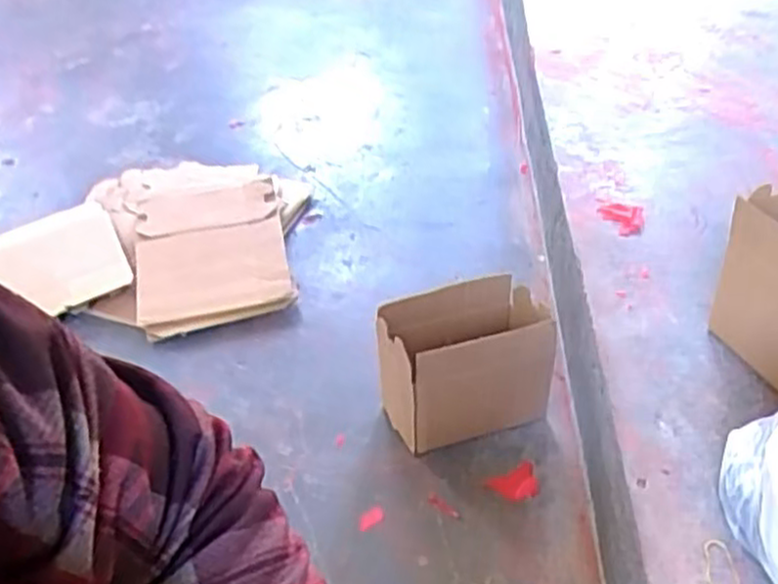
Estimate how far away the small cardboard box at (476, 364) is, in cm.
100.5
